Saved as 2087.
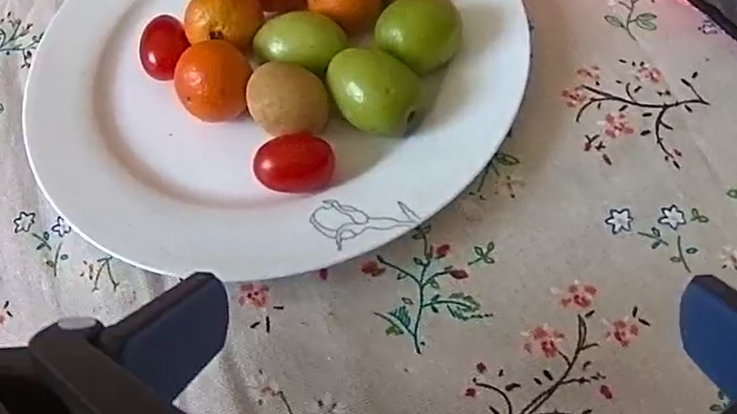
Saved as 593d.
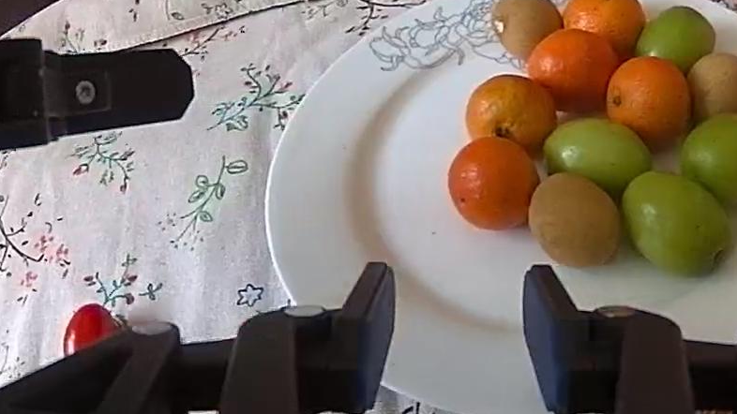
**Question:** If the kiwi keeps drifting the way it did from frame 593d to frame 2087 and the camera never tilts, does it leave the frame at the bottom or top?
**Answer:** top

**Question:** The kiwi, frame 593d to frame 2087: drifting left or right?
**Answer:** left

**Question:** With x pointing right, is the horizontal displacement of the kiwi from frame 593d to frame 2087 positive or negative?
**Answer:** negative

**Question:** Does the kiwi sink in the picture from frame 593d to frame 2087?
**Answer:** no

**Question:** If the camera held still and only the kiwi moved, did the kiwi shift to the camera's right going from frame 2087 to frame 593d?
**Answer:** yes

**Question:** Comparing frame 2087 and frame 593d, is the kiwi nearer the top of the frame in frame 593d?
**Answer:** no

